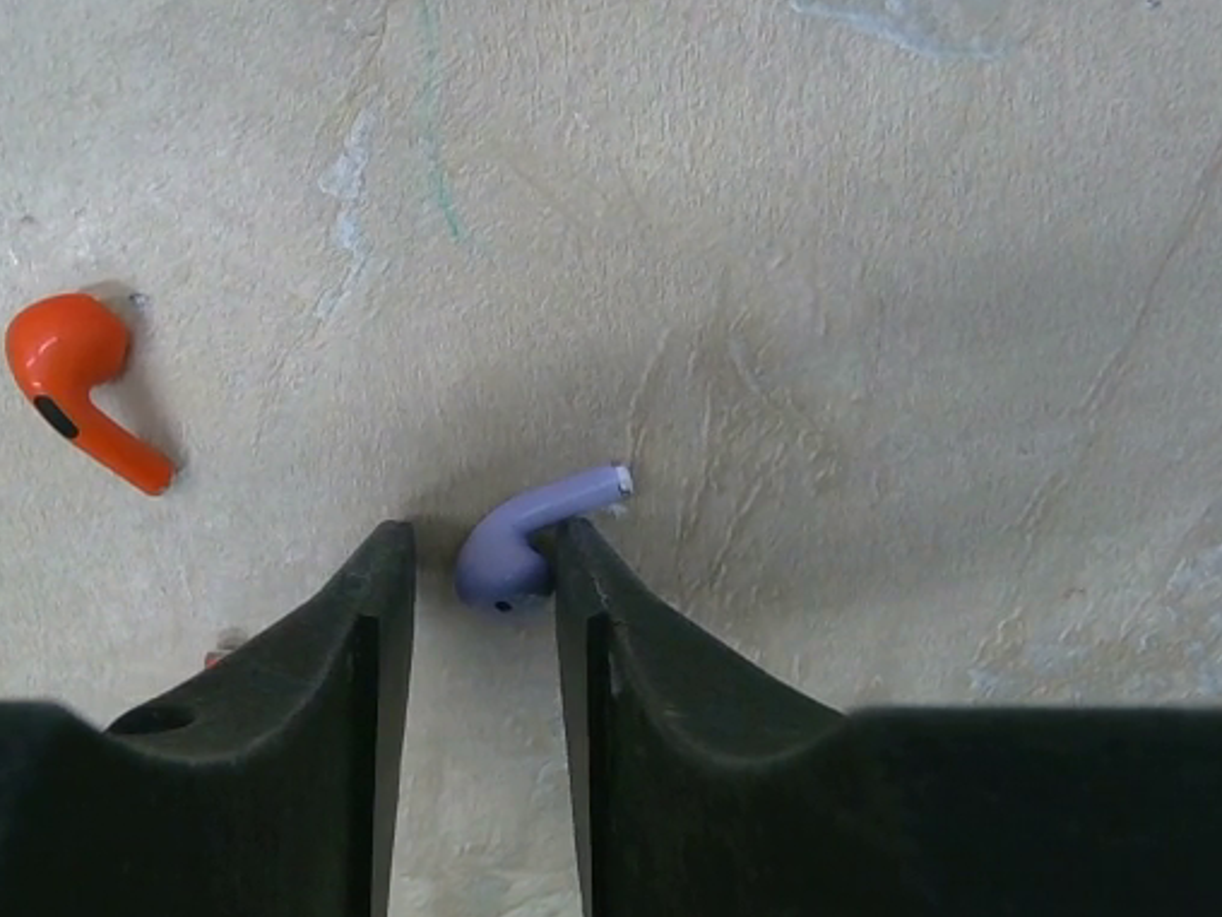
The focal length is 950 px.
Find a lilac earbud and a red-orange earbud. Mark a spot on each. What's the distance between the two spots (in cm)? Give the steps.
Lilac earbud: at (501, 571), depth ≈ 15.0 cm
Red-orange earbud: at (68, 342), depth ≈ 13.3 cm
Difference across the image ≈ 7.1 cm
Depth difference = 15.0 - 13.3 = 1.7 cm
Distance = √(difference across the image² + depth difference²) = √(7.1² + 1.7²) = 7.3 cm
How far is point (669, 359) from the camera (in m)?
0.143
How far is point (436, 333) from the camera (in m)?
0.142
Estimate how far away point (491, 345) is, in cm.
14.3
